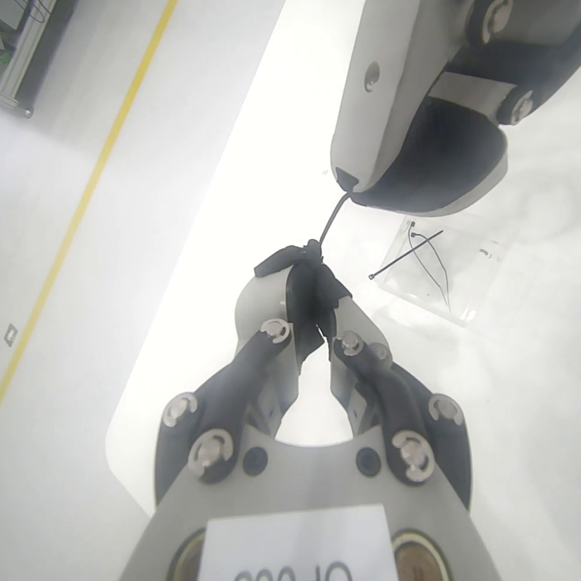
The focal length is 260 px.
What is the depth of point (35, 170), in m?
2.024
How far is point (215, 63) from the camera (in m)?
1.474
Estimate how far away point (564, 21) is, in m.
0.076
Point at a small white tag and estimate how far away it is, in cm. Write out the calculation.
Position in the image: (333, 548)
Opposite edges: (204, 546), (391, 546)
Size in pixels = 391 - 204 = 187 px
Real size: about 3.4 cm
Distance from the camera = focal length * real size / size in pixels = 260 * 3.4 / 187 = 4.7 cm
